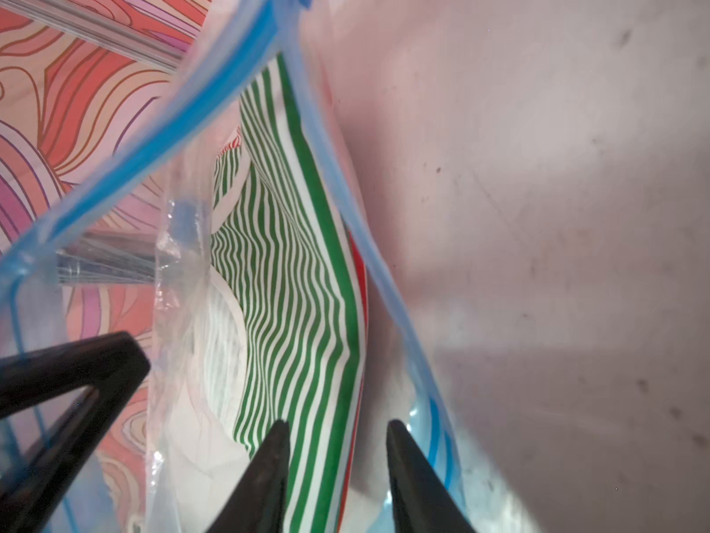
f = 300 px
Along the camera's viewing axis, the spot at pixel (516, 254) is 9.2 cm out.
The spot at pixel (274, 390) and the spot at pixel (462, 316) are 12.6 cm apart.
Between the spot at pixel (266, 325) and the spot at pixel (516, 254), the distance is 15.3 cm.
